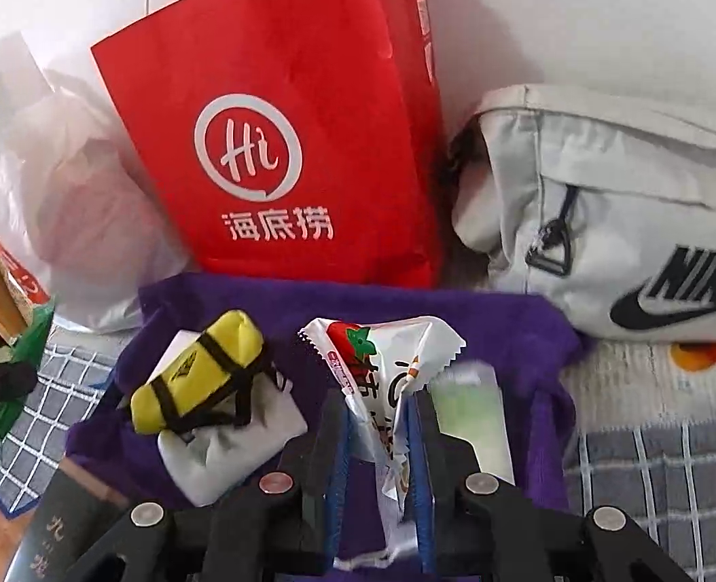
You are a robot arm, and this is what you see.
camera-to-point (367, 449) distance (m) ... 0.128
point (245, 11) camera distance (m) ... 0.200
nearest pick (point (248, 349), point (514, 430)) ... point (514, 430)
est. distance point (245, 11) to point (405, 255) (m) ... 0.201
